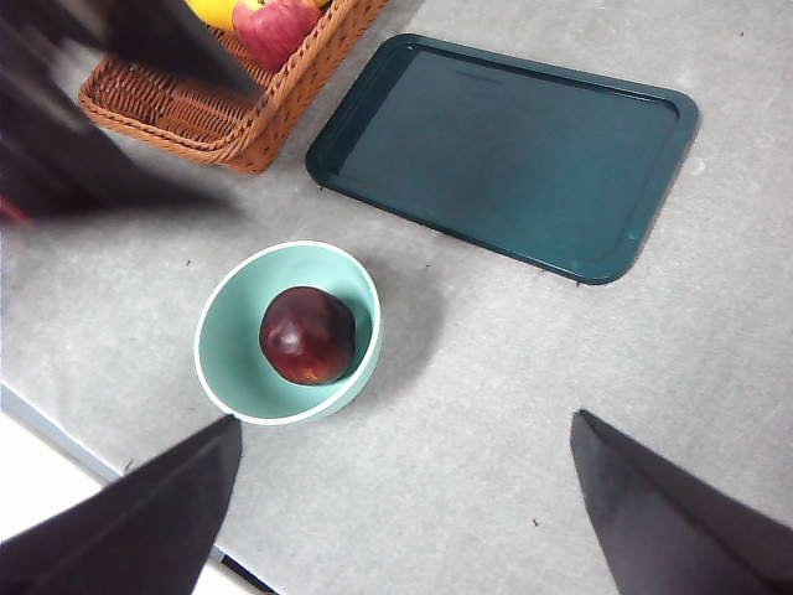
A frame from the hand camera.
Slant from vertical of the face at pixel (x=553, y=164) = 90 degrees
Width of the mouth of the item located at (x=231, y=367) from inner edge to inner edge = 11.6 cm
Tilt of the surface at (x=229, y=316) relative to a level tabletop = 63 degrees
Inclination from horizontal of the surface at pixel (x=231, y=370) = 66 degrees
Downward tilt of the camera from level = 61 degrees
